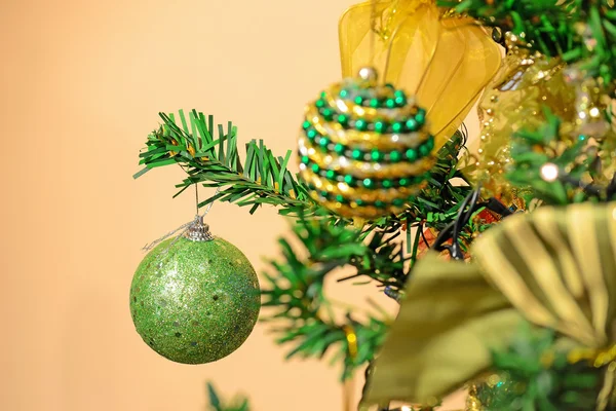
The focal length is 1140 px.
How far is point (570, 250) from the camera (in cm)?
33.0
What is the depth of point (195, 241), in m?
0.54
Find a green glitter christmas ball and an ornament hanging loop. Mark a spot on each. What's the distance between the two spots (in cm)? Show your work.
Green glitter christmas ball: pixel (194, 299), depth ≈ 51.5 cm
Ornament hanging loop: pixel (189, 228), depth ≈ 54.7 cm
Offset in the image plane ≈ 3.2 cm
Depth offset = 54.7 - 51.5 = 3.2 cm
Straight-line distance = √(offset in the image plane² + depth offset²) = √(3.2² + 3.2²) = 4.5 cm
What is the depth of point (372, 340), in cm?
36.0
